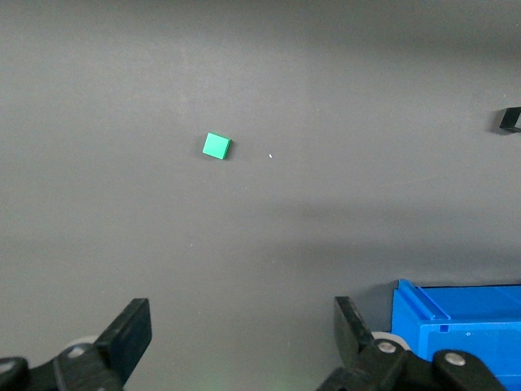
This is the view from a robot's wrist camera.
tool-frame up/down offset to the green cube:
up: 12 centimetres
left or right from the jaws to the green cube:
left
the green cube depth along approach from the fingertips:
38 centimetres
